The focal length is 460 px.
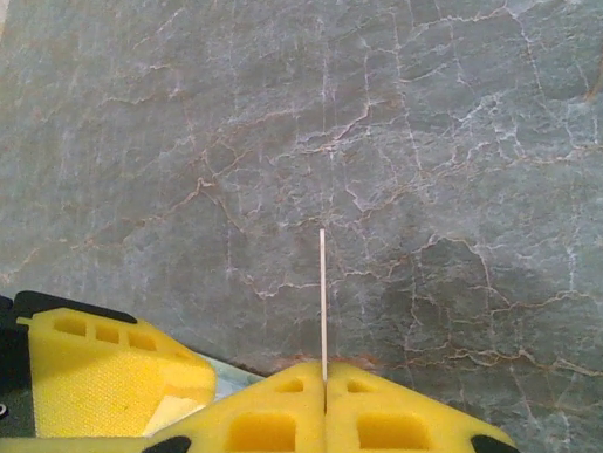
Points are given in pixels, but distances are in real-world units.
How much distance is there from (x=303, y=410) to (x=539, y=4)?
13.9 centimetres

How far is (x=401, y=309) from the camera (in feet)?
0.515

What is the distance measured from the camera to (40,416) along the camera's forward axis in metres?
0.147

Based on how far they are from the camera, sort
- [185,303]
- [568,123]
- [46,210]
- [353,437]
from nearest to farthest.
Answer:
[353,437]
[568,123]
[185,303]
[46,210]

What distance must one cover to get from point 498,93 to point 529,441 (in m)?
0.105

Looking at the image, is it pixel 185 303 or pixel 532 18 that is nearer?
pixel 532 18

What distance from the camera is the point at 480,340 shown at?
138 mm

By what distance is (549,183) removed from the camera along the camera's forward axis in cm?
12.9

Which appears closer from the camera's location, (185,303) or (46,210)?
(185,303)

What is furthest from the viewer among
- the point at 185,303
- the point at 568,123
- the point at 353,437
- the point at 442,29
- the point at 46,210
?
the point at 46,210

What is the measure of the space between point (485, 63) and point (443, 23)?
0.97 inches

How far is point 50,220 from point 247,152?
0.755 ft

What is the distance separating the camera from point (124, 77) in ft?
1.045

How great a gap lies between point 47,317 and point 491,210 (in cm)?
14.4

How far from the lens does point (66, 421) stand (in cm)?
15.0

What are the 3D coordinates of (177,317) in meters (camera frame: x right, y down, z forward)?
(-0.064, 0.047, 0.242)

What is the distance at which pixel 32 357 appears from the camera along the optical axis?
14.1cm

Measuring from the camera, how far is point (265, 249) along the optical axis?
20.5 centimetres

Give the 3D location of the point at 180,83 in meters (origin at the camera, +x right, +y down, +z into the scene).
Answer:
(-0.070, -0.084, 0.269)

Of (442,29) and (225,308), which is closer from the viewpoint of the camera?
(442,29)

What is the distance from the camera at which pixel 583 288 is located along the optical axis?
0.395 ft

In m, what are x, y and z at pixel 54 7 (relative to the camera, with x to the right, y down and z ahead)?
(-0.233, -0.207, 0.436)

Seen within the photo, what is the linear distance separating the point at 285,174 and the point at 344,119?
3.7 cm
